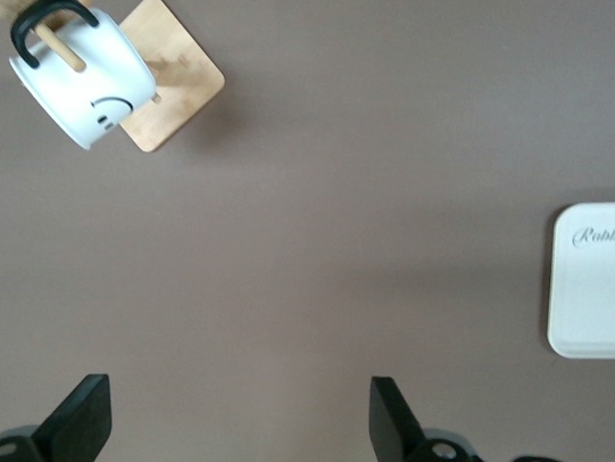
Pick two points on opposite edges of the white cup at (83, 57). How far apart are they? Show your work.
Real size ≈ 8.9 cm
Opposite edges: (34, 97), (119, 29)
Size in pixels = √((119 − 34)² + (97 − 29)²) = 109 px
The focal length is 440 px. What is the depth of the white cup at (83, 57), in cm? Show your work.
Distance from the camera = focal length × real size / size in pixels = 440 × 8.9 / 109 = 35.9 cm
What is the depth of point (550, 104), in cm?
58.7
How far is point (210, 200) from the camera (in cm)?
65.8
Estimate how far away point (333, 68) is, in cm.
61.0
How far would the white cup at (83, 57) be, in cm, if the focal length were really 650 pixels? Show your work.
Distance from the camera = focal length × real size / size in pixels = 650 × 8.9 / 109 = 53.1 cm
